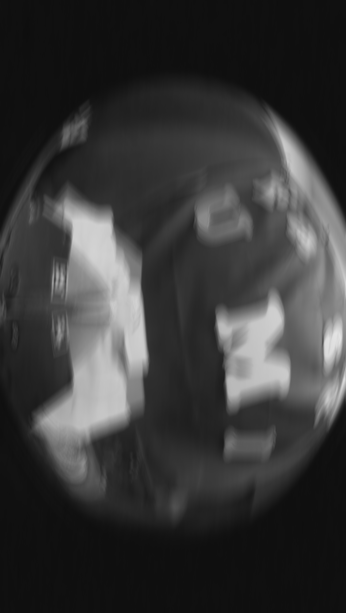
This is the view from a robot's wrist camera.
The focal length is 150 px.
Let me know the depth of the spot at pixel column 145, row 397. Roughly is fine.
25 in from the camera.
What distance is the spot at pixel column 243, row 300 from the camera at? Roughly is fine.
20 in from the camera.
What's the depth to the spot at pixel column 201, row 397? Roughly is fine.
Its depth is about 20 in.
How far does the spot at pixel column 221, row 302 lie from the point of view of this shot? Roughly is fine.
I'd estimate 22 in.
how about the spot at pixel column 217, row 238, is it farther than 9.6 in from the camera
yes
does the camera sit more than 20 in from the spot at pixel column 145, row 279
yes
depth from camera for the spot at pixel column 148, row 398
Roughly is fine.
It's about 25 in away.
